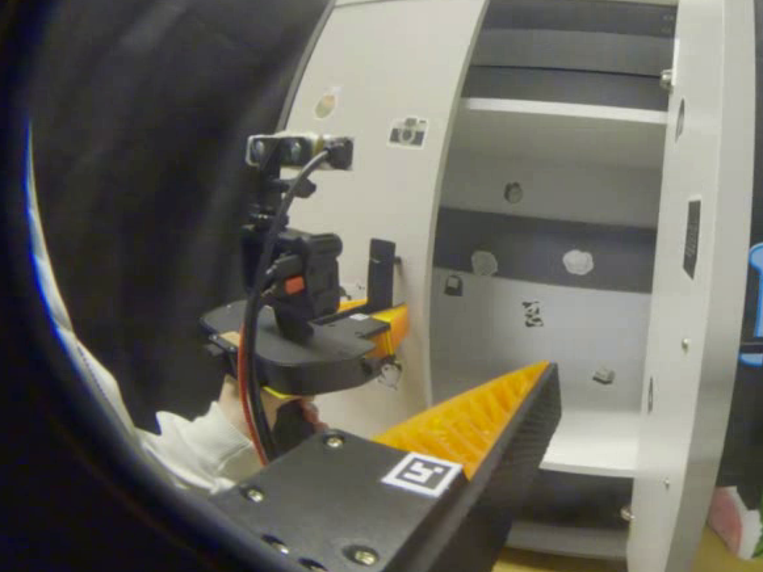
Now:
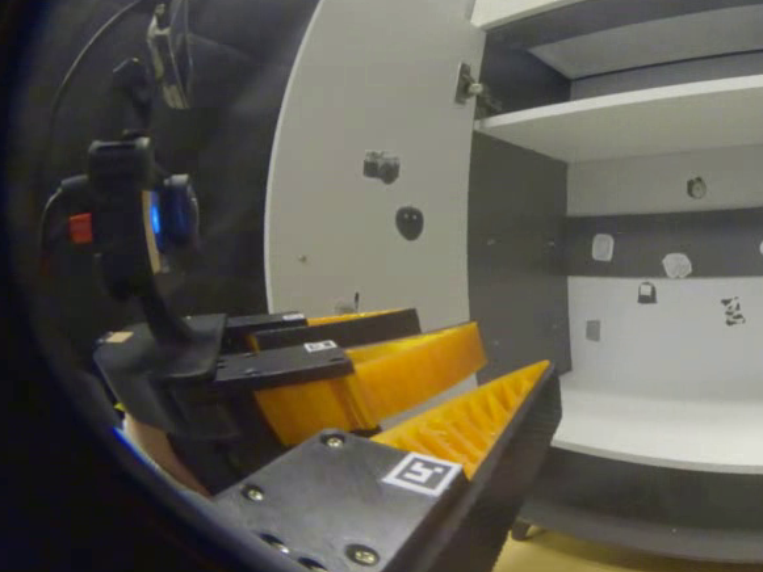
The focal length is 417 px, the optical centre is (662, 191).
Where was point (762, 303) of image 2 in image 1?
[559, 311]
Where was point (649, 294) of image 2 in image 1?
[455, 286]
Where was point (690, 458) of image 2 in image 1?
hidden
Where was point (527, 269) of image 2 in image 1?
hidden
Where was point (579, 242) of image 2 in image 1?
hidden
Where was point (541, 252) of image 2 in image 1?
hidden
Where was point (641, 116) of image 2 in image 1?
[464, 123]
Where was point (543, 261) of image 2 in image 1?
hidden
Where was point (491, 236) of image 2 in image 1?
hidden
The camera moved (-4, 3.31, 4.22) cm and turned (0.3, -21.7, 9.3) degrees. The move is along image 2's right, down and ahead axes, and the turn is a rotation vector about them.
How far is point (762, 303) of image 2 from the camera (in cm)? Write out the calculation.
In image 1: (559, 311)
Lens distortion: too large to triangulate
Depth ≈ 62.3 cm
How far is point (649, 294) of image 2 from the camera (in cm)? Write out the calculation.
In image 1: (455, 286)
Lens distortion: too large to triangulate
Depth ≈ 68.2 cm
